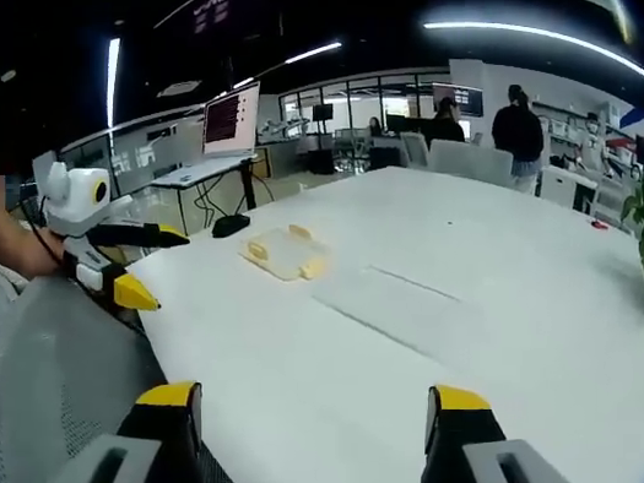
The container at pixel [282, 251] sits 46cm from the camera.
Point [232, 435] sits 16cm from the camera.
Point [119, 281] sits 19cm from the camera.
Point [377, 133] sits 440cm from the camera.
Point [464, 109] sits 230cm from the camera.
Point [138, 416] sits 6cm from the camera.
